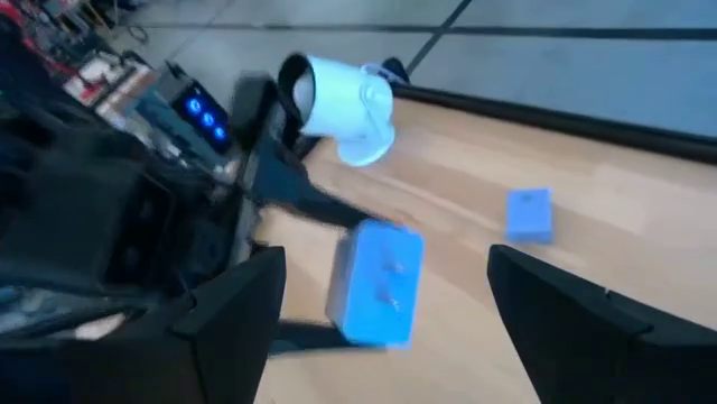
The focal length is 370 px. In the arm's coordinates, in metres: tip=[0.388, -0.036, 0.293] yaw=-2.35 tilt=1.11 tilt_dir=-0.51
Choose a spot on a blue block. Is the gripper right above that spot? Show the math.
Blue block: pixel (529, 226)
Spot straight below the gripper: below the picture
Gap right in the picture ≈ 0.047 m
Gap up in the picture ≈ 0.169 m
Picture right, in the arm's axes = (cos(yaw), sin(yaw)) = (cos(-2.35), sin(-2.35)) = (-0.703, -0.711)
Picture up, in the arm's axes = (-sin(yaw), cos(yaw)) = (0.711, -0.703)
Move = gap right * picture right + gap up * picture up = 0.047 * (-0.703, -0.711) + 0.169 * (0.711, -0.703) = (0.087, -0.152) m
Target = tip + move = (0.388, -0.036) + (0.087, -0.152) = (0.475, -0.188) m
Distance to move = sqrt(0.087^2 + (-0.152)^2) = 0.175 m
Lined up (within 0.02 m)? 0.175 >= 0.02, so no
